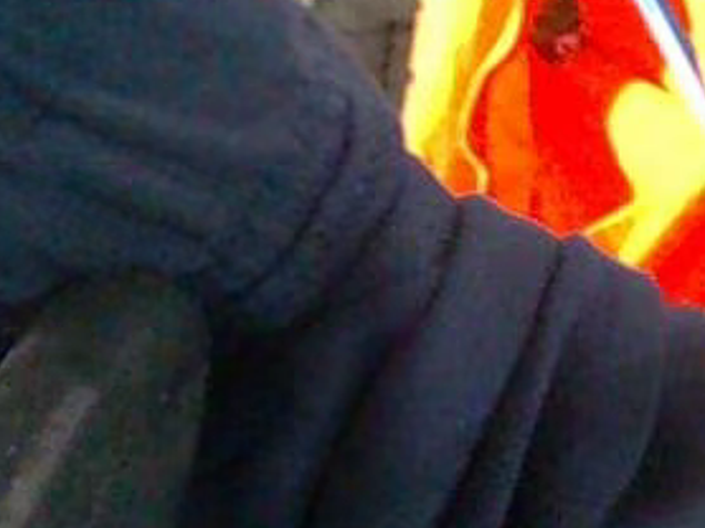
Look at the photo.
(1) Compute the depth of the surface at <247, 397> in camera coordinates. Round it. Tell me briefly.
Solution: Relative to the camera, the surface at <247, 397> sits at a depth of 11 cm.
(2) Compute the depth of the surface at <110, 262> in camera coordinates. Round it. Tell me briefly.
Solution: Relative to the camera, the surface at <110, 262> sits at a depth of 9 cm.
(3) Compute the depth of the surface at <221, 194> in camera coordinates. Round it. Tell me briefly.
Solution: Relative to the camera, the surface at <221, 194> sits at a depth of 9 cm.
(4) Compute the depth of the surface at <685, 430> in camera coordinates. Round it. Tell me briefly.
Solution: Relative to the camera, the surface at <685, 430> sits at a depth of 11 cm.
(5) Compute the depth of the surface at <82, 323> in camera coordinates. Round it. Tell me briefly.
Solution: Relative to the camera, the surface at <82, 323> sits at a depth of 8 cm.
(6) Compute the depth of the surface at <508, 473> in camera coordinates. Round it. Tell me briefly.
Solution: Relative to the camera, the surface at <508, 473> sits at a depth of 10 cm.
